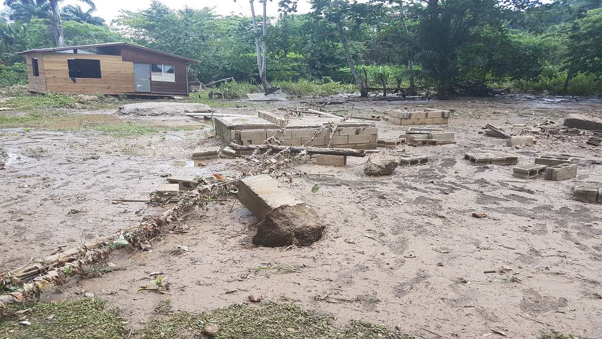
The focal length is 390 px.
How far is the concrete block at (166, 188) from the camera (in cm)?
471.9
